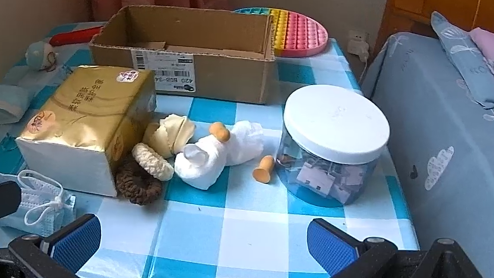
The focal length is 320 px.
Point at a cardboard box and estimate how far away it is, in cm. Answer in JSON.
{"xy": [221, 63], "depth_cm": 35.9}
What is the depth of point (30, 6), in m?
0.493
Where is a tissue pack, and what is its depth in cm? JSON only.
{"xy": [97, 114], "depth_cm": 27.6}
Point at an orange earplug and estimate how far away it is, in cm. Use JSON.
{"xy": [262, 172], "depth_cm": 29.6}
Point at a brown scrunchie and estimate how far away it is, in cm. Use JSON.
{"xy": [135, 184], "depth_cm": 26.1}
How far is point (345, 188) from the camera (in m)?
0.265
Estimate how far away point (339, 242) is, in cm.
10.3
